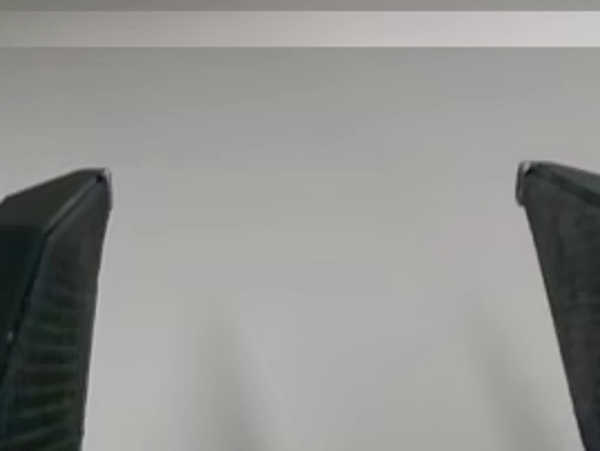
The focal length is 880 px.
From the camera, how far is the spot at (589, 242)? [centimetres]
About 8.8 cm

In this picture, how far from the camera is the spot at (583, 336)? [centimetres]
About 9.2 cm

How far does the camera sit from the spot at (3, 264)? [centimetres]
About 7.1 cm

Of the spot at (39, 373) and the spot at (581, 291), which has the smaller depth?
The spot at (39, 373)

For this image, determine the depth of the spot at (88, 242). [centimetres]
About 8.8 cm

